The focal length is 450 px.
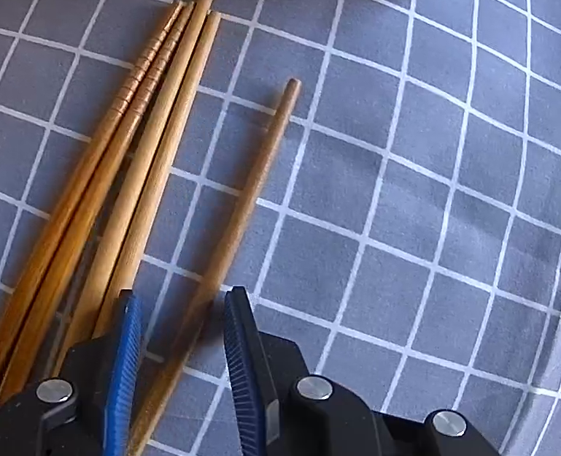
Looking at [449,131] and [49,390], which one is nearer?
[49,390]

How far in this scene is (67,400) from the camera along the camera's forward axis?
7.2 cm

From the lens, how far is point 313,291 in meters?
0.13

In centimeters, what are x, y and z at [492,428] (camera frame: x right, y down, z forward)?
(7.9, 7.0, 13.7)

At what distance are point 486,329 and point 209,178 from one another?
105mm

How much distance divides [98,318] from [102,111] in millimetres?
64

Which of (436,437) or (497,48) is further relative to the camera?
(497,48)

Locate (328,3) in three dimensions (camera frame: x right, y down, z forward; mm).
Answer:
(20, -75, 140)

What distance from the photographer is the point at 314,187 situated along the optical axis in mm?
135

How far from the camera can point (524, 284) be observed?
142 mm

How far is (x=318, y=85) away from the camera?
137mm

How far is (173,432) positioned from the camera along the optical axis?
12.6 cm

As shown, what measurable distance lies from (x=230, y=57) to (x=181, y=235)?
0.06 metres

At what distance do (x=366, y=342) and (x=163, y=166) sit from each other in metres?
0.08

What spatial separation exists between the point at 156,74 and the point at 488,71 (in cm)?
11.7

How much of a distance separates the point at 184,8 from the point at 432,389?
0.15m

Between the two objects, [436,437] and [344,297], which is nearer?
[436,437]

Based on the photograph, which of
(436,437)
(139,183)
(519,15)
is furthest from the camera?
(519,15)

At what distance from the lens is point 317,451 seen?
7.2 cm

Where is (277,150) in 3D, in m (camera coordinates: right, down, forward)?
(-0.001, -0.023, 0.134)

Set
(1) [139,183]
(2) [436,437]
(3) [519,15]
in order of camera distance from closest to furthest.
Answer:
(2) [436,437]
(1) [139,183]
(3) [519,15]

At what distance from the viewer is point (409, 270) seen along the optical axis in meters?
0.14

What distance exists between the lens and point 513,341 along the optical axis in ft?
0.46
